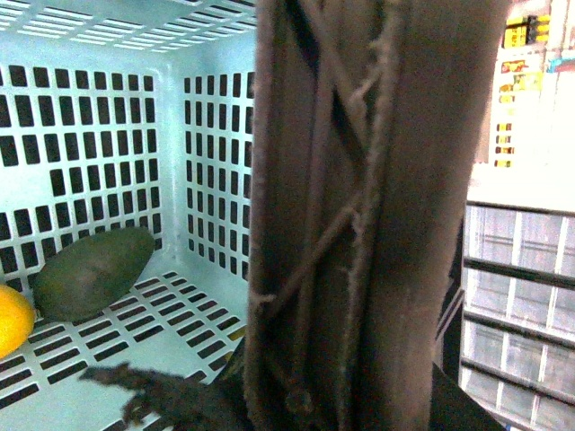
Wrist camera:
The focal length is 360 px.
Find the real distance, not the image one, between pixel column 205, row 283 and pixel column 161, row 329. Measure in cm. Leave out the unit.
6.6
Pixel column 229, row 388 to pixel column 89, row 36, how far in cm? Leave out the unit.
25.7
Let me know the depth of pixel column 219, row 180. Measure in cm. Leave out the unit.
31.0
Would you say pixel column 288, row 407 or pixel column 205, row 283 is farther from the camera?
pixel column 205, row 283
